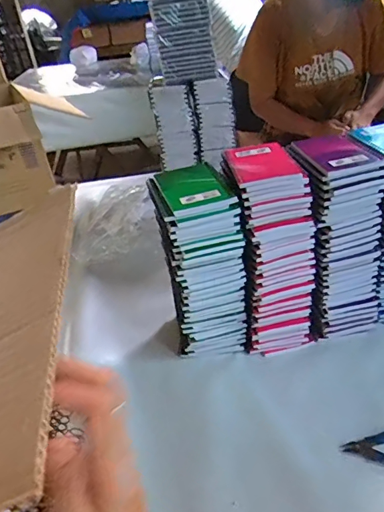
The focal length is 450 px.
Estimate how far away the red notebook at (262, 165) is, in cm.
61.1
